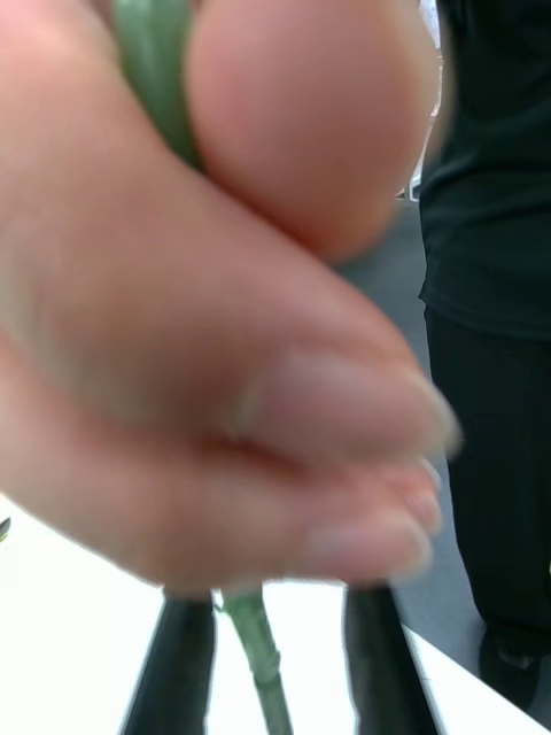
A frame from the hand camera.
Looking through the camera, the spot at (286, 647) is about 36.7 cm away.
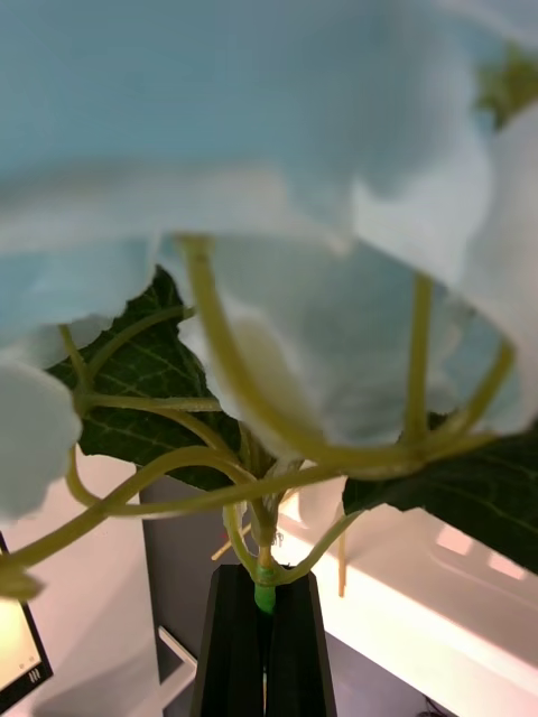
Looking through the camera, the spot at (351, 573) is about 21.6 cm away.
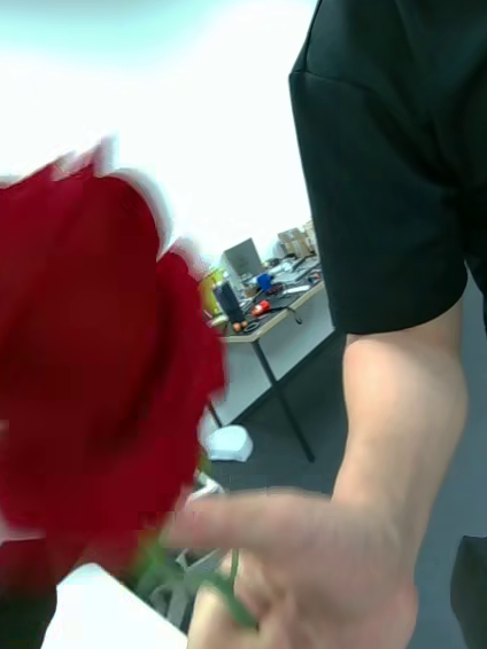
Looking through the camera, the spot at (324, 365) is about 321.5 cm away.
